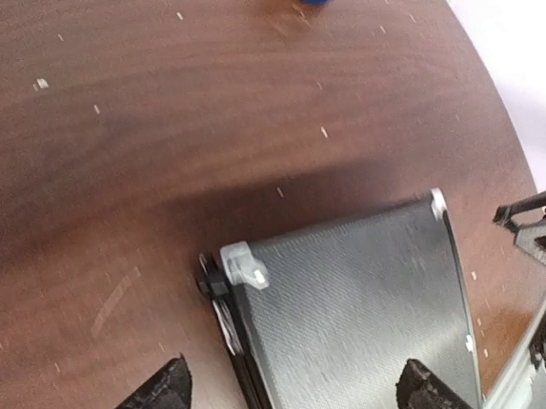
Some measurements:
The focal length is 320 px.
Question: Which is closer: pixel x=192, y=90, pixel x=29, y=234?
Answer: Pixel x=29, y=234

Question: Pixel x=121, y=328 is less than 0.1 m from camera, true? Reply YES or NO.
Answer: NO

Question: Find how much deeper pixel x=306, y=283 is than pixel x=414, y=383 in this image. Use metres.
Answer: 0.109 m

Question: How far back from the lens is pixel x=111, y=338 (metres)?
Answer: 0.184 m

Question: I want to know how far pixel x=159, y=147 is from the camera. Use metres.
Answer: 0.228 m

